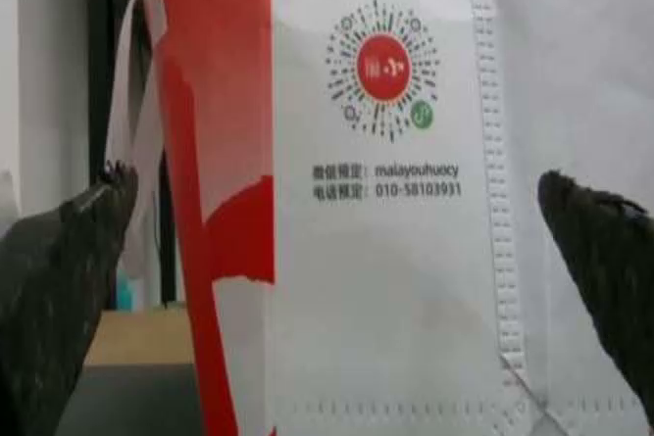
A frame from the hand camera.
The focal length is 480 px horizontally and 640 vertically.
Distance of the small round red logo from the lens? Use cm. The depth is 19.1cm.
